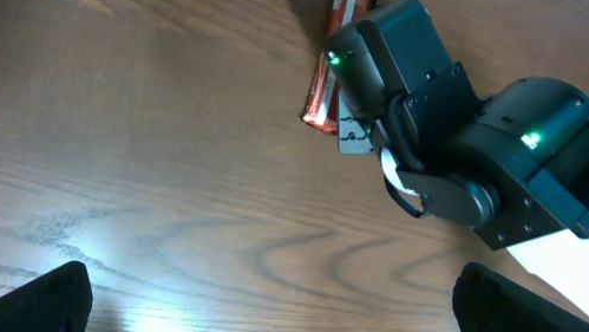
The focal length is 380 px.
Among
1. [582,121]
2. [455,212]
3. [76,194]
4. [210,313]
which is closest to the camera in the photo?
[582,121]

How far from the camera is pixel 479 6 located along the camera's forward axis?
52.7 cm

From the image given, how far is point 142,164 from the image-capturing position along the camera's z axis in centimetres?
37.6

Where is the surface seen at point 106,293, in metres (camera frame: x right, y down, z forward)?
(-0.185, 0.126, 0.371)

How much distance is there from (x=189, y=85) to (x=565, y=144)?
31.9 centimetres

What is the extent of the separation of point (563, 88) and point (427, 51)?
71 mm

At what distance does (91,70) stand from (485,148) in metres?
0.341

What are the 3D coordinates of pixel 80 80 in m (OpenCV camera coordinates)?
(-0.205, -0.081, 0.350)

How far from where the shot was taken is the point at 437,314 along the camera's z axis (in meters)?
0.527

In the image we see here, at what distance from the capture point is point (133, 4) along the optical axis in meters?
0.364

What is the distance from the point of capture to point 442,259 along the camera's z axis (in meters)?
0.524

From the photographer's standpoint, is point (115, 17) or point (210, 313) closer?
point (115, 17)

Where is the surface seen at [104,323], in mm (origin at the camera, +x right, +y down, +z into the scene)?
(-188, 155, 372)

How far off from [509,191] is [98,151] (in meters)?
0.340

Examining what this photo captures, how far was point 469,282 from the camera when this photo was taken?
3.68 inches

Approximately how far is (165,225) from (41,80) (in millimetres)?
181

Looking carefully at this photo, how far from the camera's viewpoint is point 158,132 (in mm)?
380

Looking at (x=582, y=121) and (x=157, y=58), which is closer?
(x=582, y=121)

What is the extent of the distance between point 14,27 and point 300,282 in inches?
15.31

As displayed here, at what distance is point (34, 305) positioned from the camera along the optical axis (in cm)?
7.6

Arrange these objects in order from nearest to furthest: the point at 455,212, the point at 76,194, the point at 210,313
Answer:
the point at 455,212, the point at 76,194, the point at 210,313

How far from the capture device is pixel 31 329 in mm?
75

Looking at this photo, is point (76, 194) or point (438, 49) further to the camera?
point (76, 194)
